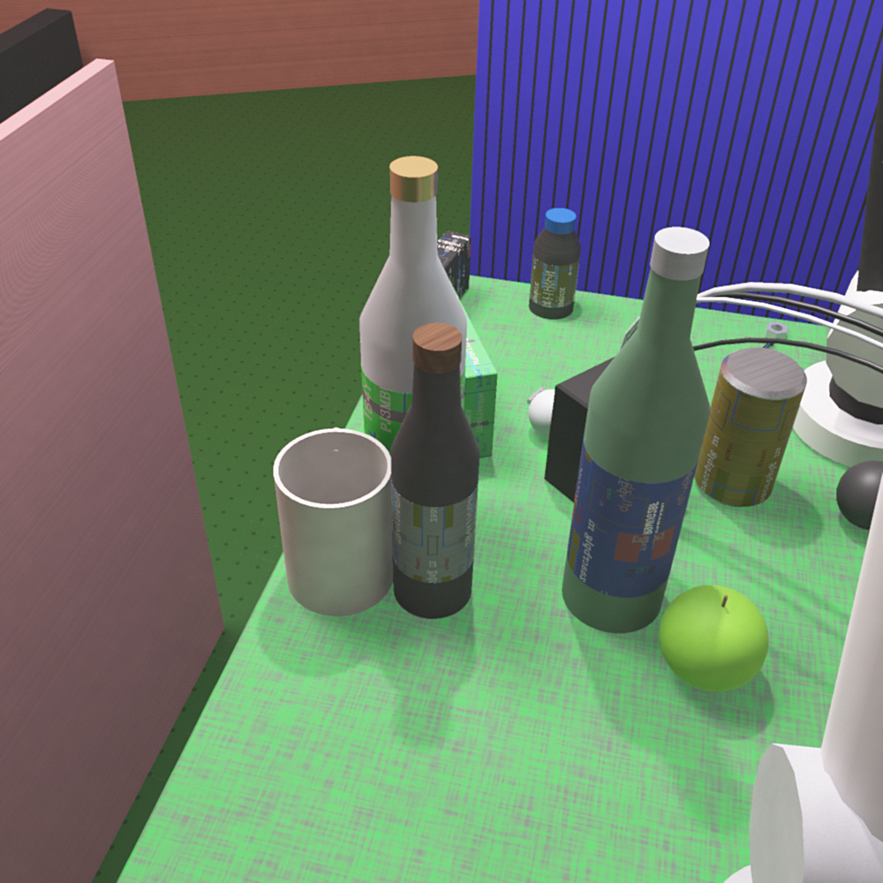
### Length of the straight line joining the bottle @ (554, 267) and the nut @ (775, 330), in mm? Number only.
237

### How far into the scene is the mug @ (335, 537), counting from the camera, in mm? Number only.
671

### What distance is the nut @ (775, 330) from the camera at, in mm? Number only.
1006

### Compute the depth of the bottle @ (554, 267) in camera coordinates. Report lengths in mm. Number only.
992

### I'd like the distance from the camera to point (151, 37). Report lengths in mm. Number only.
3282

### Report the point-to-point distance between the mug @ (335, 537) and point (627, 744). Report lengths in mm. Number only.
238

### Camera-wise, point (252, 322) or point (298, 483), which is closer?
point (298, 483)

